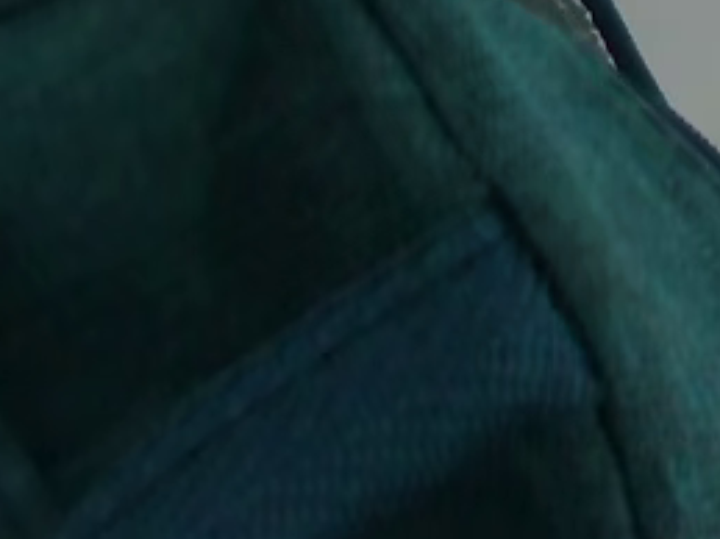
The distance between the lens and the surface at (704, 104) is 1.57 m.
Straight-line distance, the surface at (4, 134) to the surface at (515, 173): 0.05 m.
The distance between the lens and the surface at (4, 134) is 0.16 m.
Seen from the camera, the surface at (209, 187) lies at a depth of 0.16 m.
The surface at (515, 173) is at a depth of 0.15 m.
